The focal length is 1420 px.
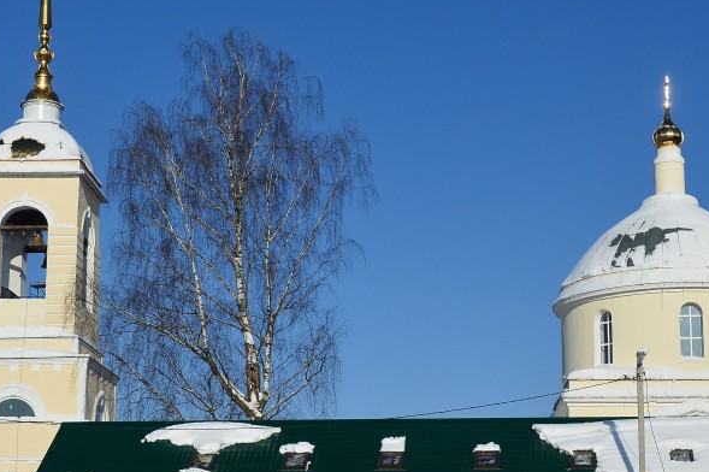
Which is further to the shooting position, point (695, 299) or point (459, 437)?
point (695, 299)

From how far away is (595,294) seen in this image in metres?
39.8

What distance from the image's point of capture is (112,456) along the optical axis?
3095 cm

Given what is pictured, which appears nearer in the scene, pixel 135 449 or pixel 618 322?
pixel 135 449

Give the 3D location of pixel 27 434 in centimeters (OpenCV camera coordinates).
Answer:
(-769, 466, 3362)

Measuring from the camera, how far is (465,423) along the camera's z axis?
3226 cm

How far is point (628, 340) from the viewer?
3893 cm

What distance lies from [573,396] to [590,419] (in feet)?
18.9

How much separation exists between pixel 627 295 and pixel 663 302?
1044 millimetres

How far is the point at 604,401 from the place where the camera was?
3811cm

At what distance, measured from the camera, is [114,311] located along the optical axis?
32867mm

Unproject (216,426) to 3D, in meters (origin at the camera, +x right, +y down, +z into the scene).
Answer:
(-3.10, 4.28, 31.99)

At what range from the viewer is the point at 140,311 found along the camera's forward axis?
3276 cm

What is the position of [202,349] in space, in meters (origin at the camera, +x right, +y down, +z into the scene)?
(-3.48, 2.61, 32.76)

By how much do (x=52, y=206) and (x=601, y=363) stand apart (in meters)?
15.6

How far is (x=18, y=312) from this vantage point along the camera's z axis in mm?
34725

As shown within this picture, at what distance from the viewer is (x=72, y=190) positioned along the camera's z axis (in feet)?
116

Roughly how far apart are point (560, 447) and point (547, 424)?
1.21m

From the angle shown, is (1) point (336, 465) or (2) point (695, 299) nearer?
(1) point (336, 465)

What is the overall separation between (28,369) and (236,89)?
27.2ft

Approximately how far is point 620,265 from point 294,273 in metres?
11.0
